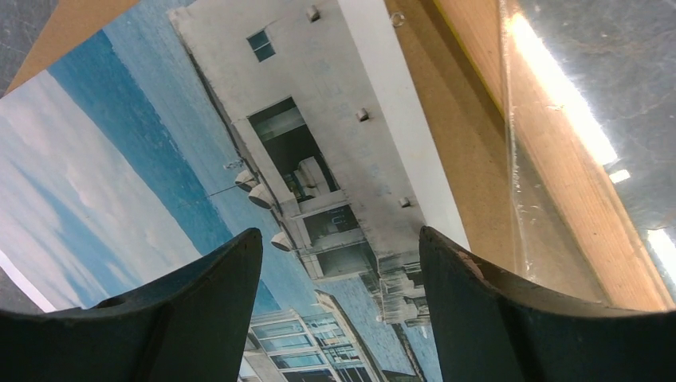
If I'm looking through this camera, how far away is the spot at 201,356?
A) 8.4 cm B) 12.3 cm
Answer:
A)
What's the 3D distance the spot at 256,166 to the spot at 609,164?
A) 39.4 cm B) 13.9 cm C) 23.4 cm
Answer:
B)
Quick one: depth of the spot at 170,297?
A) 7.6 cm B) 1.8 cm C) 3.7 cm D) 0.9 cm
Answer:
A)
